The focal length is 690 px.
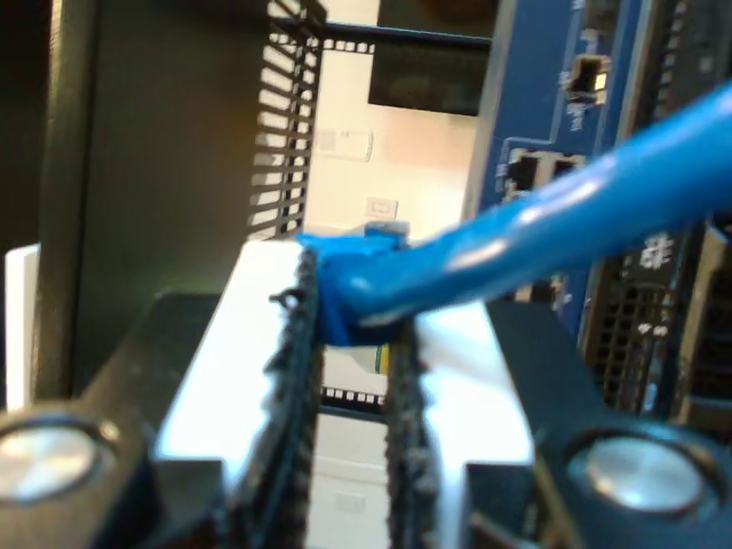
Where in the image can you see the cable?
(548, 219)

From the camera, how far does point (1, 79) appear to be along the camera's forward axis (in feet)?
1.666

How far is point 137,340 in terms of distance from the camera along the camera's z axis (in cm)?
8.3

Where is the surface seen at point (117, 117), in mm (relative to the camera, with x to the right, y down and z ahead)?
(-104, -63, 284)

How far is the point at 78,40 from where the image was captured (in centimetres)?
25.7

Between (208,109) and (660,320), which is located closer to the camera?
(660,320)

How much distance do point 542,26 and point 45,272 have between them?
0.670ft

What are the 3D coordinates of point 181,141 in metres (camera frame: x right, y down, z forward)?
(-0.096, -0.065, 0.349)

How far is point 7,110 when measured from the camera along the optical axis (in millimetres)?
519

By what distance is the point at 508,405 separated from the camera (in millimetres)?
72

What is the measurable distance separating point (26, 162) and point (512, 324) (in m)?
0.544

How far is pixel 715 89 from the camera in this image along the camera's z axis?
22.2 centimetres

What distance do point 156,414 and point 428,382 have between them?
0.028 metres

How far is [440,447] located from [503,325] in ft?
0.082

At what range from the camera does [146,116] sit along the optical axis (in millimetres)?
308

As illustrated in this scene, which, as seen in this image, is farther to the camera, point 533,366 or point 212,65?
point 212,65

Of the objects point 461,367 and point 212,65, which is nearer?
point 461,367

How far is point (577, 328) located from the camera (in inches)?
10.14
